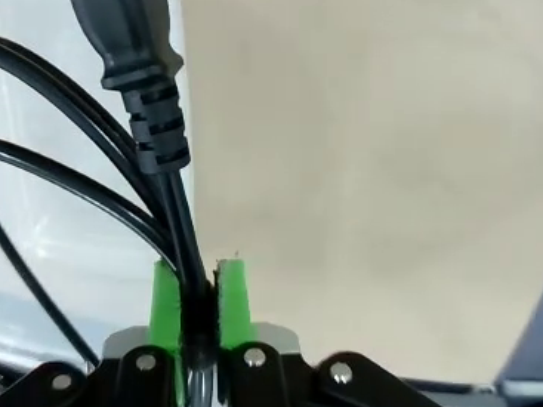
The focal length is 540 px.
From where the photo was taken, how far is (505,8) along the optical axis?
0.32 meters

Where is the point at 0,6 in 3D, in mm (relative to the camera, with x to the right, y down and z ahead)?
(-201, -147, 347)

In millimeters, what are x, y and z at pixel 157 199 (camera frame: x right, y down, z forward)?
(-28, -1, 130)

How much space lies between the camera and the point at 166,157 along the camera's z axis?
12.0 centimetres

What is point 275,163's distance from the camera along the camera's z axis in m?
0.40

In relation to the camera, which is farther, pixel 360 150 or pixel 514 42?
pixel 360 150

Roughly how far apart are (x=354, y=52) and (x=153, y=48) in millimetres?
267

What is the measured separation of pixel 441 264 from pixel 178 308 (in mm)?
336

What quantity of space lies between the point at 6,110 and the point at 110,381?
348 mm

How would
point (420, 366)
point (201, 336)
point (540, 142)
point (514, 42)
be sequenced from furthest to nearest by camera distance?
point (420, 366) > point (540, 142) > point (514, 42) > point (201, 336)

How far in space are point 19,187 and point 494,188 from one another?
38.1 centimetres

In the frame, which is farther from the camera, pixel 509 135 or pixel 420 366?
pixel 420 366

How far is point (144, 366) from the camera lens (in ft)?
0.34

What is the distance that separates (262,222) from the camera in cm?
42.1

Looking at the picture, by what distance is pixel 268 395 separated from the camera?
9.7 cm

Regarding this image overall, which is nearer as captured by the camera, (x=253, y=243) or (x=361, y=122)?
(x=361, y=122)

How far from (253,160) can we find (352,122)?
7.9cm

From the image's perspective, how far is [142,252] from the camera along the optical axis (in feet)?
1.44

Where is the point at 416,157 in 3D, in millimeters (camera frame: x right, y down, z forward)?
(106, -32, 381)

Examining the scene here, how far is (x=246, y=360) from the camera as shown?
0.355 ft

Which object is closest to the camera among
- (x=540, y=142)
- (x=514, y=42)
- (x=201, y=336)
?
(x=201, y=336)

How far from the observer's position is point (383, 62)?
35.1 centimetres

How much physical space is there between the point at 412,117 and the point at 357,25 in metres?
0.07
